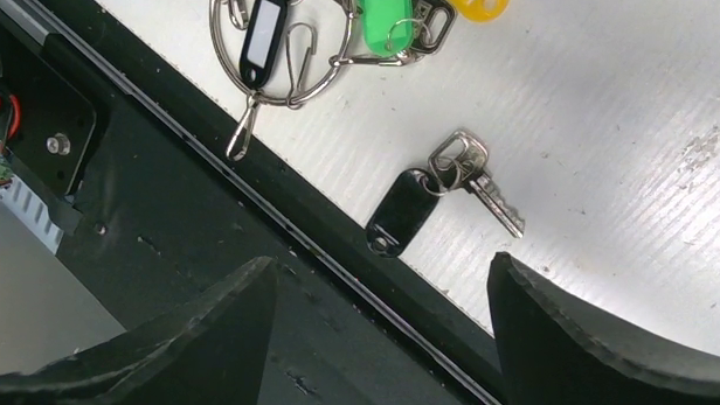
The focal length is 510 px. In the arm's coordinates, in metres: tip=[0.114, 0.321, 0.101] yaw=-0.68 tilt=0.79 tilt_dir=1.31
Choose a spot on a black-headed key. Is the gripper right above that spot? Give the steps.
Black-headed key: pixel (403, 213)
Spot straight below the gripper: (454, 213)
Gap right in the picture ≈ -0.024 m
Gap up in the picture ≈ -0.001 m
Picture right, in the arm's axes = (cos(yaw), sin(yaw)) = (cos(-0.68), sin(-0.68)) = (0.778, -0.629)
Picture up, in the arm's axes = (-sin(yaw), cos(yaw)) = (0.629, 0.778)
Move = gap right * picture right + gap up * picture up = -0.024 * (0.778, -0.629) + (-0.001) * (0.629, 0.778) = (-0.019, 0.014) m
Goal = tip + move = (0.114, 0.321) + (-0.019, 0.014) = (0.095, 0.335) m
Distance to move = sqrt((-0.019)^2 + 0.014^2) = 0.024 m
Lined up (within 0.02 m)? 0.024 >= 0.02, so no
